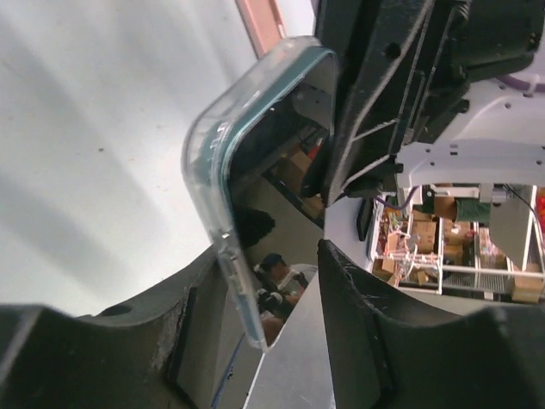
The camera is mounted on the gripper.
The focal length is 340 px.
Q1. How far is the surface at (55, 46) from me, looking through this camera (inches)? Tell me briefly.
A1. The surface at (55, 46) appears at a camera distance of 8.2 inches.

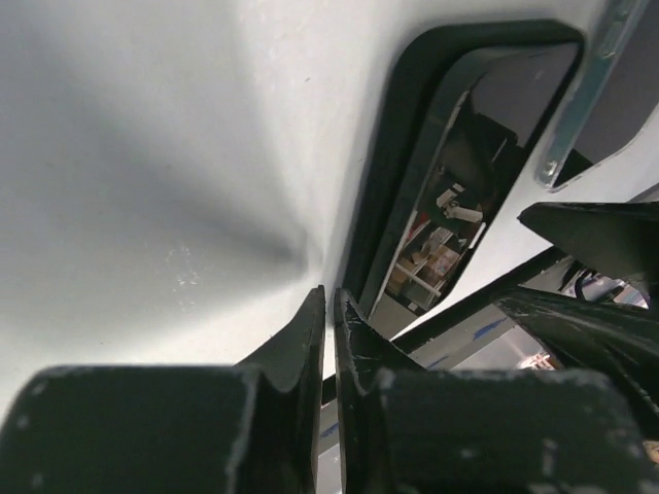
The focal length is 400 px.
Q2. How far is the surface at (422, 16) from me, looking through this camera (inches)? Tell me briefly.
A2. The surface at (422, 16) appears at a camera distance of 4.0 inches.

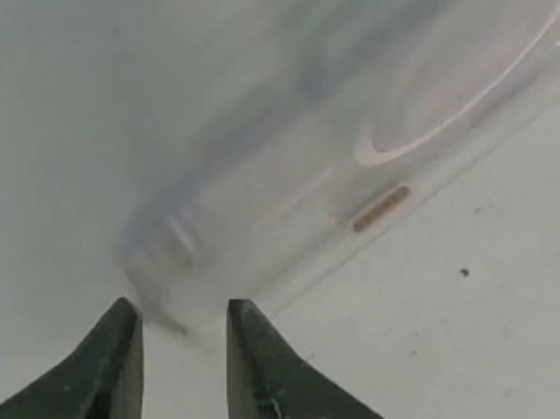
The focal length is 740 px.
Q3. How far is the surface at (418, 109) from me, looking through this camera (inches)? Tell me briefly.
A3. The surface at (418, 109) appears at a camera distance of 7.0 inches.

